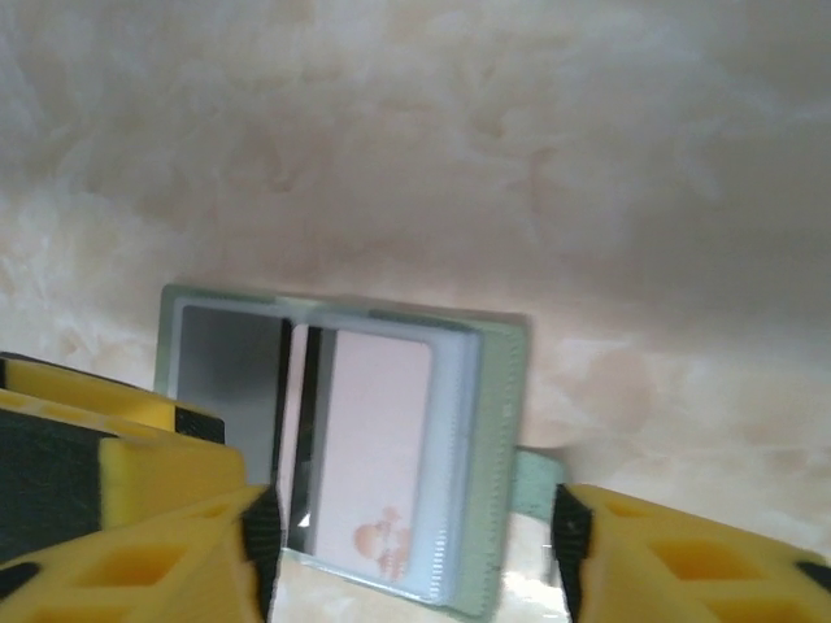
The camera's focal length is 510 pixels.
Input: If a laser pointer held at the dark glossy card near [230, 365] put its dot on the pale card near [377, 436], in which direction across the image was it shining, left or right?
Output: Right
Input: Which side of the dark glossy card near [230, 365], left or right in the camera view, faces away from the pale card near [377, 436]?
Output: Left
